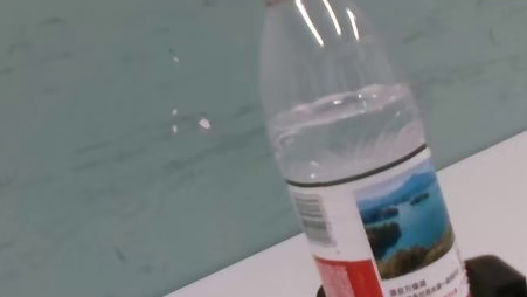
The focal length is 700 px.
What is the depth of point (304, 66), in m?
0.293
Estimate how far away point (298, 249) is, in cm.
59.1
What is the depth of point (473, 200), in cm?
56.9
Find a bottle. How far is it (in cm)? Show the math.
Position in the image: (341, 114)
Edge pixels: (283, 175), (423, 133)
Span in pixels = sqrt((423 - 283)^2 + (175 - 133)^2) = 146 px
Real span: about 6.1 cm
Depth = focal length * real span / span in pixels = 700 * 6.1 / 146 = 29.2 cm
